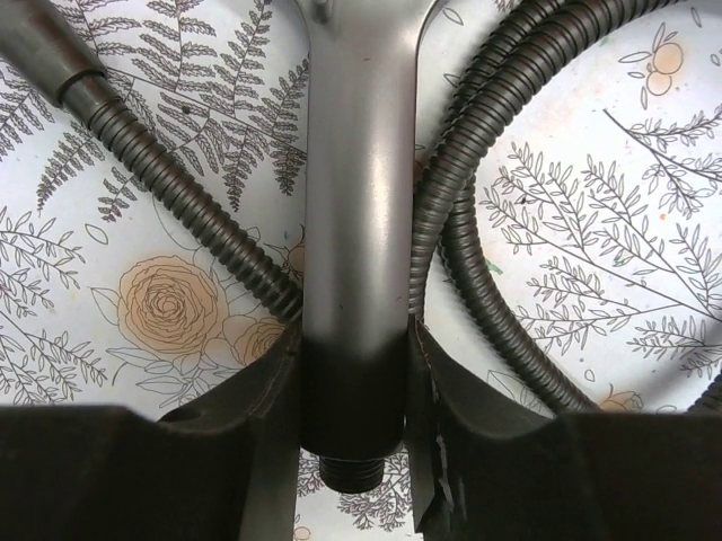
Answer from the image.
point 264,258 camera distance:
0.152 m.
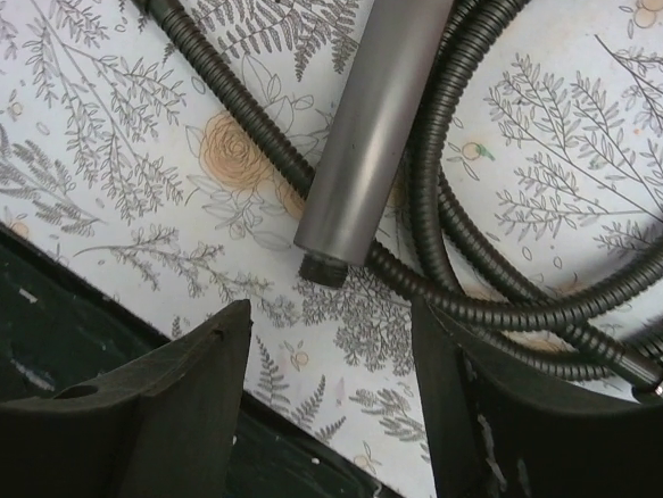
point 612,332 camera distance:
0.221 m.
